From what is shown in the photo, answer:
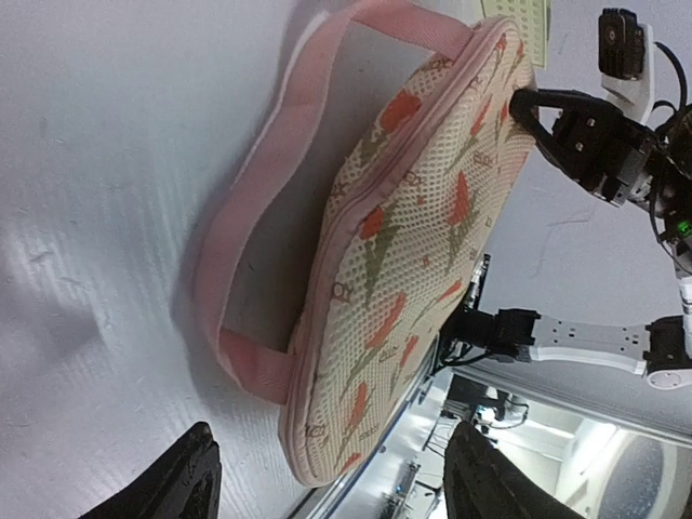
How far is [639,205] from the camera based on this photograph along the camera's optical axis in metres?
0.25

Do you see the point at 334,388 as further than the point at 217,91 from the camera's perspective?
Yes

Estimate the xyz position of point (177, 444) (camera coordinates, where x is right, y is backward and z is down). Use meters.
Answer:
(-0.039, -0.076, 0.046)

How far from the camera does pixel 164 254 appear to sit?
0.12m

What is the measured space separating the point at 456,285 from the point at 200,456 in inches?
6.60

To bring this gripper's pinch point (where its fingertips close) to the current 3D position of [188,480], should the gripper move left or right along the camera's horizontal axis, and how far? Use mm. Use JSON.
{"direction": "left", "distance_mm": 34}

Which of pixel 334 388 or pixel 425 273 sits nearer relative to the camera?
pixel 334 388

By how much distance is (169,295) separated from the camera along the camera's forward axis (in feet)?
0.40

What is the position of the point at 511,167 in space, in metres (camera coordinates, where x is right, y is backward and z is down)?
(0.125, -0.239, -0.062)

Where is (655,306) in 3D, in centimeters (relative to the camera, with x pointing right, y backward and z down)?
(64.5, -54.8, 10.6)

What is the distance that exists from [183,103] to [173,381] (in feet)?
0.34

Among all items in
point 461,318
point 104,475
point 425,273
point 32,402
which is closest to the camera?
point 32,402

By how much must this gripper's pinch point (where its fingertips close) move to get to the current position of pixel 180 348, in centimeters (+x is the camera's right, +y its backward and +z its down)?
(-5.9, -3.8, -1.6)

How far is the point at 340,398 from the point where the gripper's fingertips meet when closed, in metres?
0.06

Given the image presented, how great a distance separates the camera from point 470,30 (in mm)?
157

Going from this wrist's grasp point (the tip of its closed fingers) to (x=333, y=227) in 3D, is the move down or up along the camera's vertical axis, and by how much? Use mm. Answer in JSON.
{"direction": "up", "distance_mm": 62}

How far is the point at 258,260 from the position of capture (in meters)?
0.16

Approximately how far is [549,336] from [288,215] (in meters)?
0.50

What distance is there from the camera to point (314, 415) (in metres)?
0.14

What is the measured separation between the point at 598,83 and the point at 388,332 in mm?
625

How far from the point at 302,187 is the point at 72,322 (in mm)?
116

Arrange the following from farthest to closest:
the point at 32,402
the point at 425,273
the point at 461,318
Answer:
the point at 461,318 → the point at 425,273 → the point at 32,402

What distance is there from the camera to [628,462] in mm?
2256

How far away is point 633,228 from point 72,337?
778 millimetres

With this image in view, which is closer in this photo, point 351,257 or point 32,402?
point 32,402

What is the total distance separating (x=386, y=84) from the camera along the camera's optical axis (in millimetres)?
218

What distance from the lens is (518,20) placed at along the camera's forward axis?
14.17 inches
